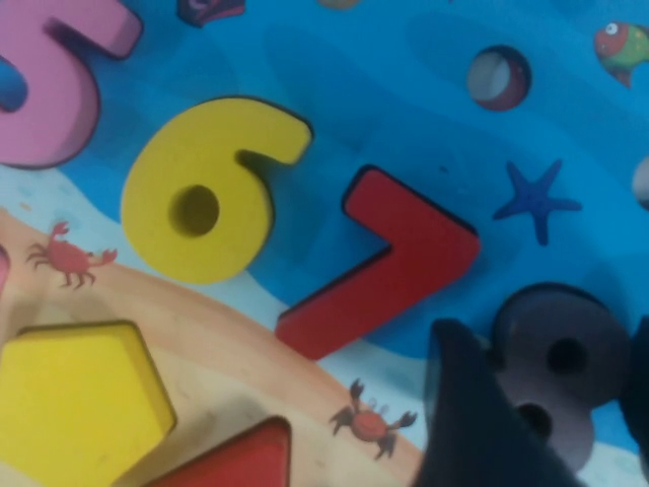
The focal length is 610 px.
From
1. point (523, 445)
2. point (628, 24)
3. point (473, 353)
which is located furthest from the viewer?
point (628, 24)

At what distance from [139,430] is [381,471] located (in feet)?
0.166

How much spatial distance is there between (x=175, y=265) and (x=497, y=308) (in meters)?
0.065

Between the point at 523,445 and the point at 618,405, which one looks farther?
the point at 618,405

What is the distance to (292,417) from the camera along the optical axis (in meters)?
0.129

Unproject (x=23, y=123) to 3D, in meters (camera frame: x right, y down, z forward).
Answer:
(-0.058, -0.025, 0.123)

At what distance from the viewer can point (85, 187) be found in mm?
127

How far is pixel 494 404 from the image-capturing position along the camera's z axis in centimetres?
8.3

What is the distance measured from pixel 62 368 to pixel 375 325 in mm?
64

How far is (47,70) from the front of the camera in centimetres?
12.2

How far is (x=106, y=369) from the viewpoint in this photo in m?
0.124

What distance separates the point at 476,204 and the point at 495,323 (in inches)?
0.97

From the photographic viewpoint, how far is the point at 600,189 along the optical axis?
123mm

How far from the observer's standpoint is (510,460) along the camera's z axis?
6.9 cm

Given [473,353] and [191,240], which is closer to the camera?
[473,353]

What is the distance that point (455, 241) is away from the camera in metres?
0.121

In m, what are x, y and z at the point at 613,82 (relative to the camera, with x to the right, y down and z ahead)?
(0.058, -0.033, 0.121)

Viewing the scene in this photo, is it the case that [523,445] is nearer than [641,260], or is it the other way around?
[523,445]

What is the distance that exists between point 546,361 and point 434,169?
0.144 feet

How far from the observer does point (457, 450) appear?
7.1 centimetres

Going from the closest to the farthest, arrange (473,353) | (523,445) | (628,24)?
(523,445), (473,353), (628,24)

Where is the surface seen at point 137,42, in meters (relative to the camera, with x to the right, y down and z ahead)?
(-0.036, -0.042, 0.123)
